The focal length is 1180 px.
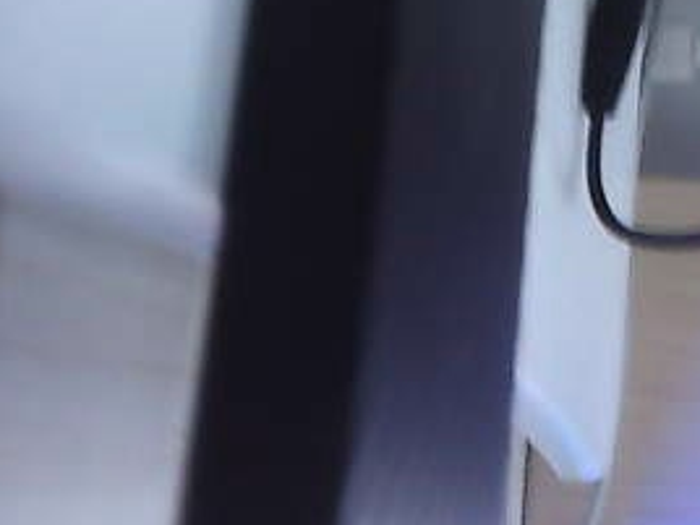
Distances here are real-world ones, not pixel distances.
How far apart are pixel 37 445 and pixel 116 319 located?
28 millimetres

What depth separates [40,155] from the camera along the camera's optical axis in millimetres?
86

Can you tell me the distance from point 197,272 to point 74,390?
0.046 metres

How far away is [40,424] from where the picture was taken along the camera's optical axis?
19.2cm

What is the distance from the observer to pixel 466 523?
0.143 m

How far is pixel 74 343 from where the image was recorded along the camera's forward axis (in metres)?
0.199

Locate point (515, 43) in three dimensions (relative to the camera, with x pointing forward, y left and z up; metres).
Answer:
(0.160, -0.023, 0.030)

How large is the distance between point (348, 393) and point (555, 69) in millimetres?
207

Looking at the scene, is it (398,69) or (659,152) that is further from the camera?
(659,152)

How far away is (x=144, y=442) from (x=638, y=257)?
443 millimetres

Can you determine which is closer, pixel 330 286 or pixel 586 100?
pixel 330 286

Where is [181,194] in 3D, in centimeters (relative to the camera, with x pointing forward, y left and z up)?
(10.1, 1.4, 0.6)

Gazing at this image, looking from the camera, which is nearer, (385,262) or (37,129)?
(37,129)

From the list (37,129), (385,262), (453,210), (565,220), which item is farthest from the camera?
(565,220)

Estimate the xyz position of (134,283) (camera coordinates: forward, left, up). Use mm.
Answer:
(217, 38, -3)

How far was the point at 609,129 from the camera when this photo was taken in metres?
0.420

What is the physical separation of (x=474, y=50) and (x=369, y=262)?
0.042m

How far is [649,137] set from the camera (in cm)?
73.7

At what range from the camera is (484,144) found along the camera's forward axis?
0.143m

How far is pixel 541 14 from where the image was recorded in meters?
0.178

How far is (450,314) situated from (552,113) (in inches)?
6.72

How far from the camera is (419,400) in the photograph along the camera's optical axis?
12.0 centimetres

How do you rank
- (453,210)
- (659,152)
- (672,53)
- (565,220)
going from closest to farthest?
(453,210) < (565,220) < (672,53) < (659,152)
